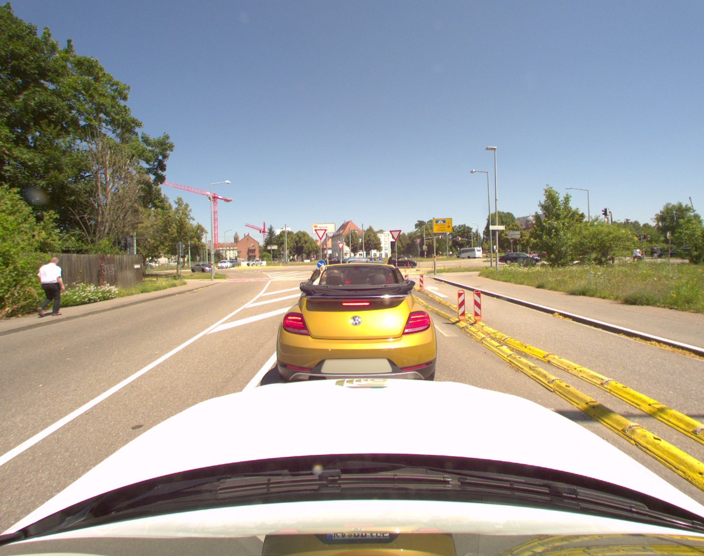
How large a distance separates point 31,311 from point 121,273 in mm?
5984

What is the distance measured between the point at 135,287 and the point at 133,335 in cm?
1233

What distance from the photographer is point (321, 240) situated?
21.5 meters

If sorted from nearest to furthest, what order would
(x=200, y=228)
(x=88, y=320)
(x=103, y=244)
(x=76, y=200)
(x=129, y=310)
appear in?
(x=88, y=320)
(x=129, y=310)
(x=103, y=244)
(x=76, y=200)
(x=200, y=228)

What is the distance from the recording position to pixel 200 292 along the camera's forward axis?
18.2 metres

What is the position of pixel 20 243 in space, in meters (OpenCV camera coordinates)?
(-12.36, -1.28, 12.37)

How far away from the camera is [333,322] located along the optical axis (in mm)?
3364

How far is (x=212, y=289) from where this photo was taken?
64.4ft

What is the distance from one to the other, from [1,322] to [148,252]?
33.4m

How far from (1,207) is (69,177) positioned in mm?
4247

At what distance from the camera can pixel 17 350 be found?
6.55m

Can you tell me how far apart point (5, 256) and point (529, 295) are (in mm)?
17161

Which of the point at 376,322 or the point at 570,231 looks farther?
the point at 570,231

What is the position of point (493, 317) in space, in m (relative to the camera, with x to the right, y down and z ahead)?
(3.40, 0.92, 7.86)

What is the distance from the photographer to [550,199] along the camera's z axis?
2332 cm

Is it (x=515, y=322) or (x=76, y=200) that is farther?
(x=76, y=200)

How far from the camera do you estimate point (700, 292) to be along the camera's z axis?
8704 mm

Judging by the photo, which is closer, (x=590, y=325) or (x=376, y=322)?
(x=376, y=322)

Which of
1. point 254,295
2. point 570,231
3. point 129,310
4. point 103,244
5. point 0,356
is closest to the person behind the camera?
point 0,356

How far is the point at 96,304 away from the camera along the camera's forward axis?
13.0 metres

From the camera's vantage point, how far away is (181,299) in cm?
1469

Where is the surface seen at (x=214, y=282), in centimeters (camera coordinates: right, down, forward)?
(-1069, 27, 2579)

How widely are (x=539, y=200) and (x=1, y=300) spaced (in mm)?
28624
